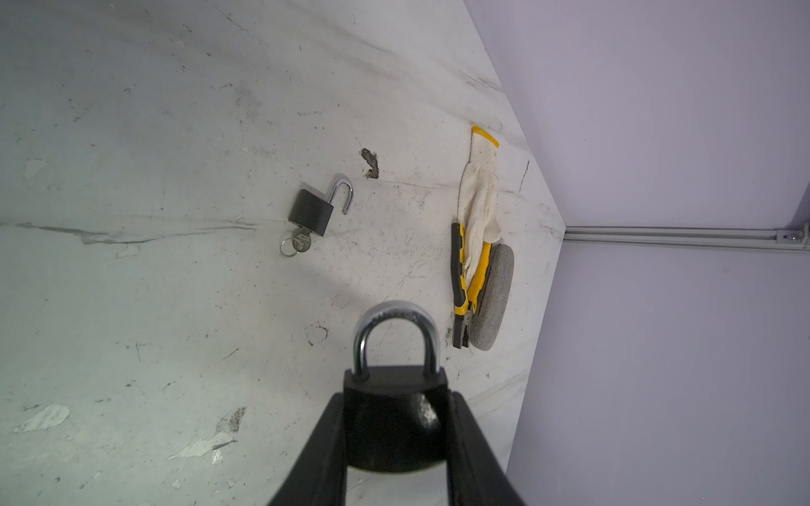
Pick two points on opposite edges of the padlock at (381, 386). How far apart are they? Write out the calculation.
True size ≈ 3.1 cm
Opposite edges: (344, 386), (447, 386)
Apparent size = 447 − 344 = 103 px
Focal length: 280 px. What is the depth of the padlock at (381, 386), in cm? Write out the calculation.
Depth = focal length × true size / apparent size = 280 × 3.1 / 103 = 8.4 cm
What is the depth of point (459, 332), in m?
0.41
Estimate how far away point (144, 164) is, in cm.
18.0
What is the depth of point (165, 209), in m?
0.19
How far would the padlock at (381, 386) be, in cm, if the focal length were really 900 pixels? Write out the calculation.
Depth = focal length × true size / apparent size = 900 × 3.1 / 103 = 27.1 cm
